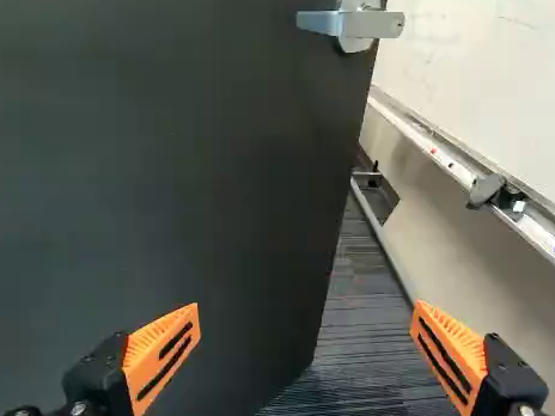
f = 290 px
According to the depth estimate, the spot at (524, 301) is 735 millimeters from the camera.
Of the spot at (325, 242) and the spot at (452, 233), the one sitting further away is the spot at (452, 233).
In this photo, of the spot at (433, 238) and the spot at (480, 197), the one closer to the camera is the spot at (480, 197).
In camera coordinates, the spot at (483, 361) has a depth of 111 millimeters.
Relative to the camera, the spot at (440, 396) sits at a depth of 879 millimeters.
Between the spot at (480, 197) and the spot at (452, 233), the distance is 478 millimeters.
